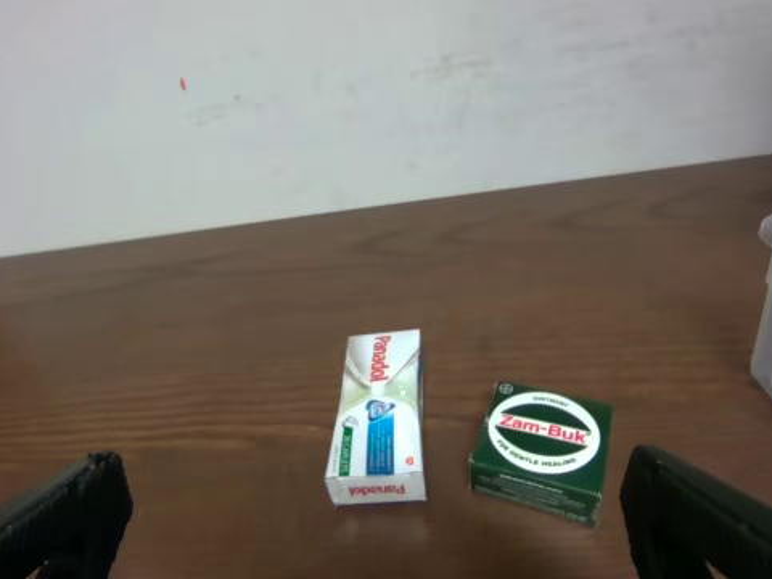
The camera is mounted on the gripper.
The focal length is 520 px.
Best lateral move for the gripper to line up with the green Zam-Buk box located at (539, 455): right.
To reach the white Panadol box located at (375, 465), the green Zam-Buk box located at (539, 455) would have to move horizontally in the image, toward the left.
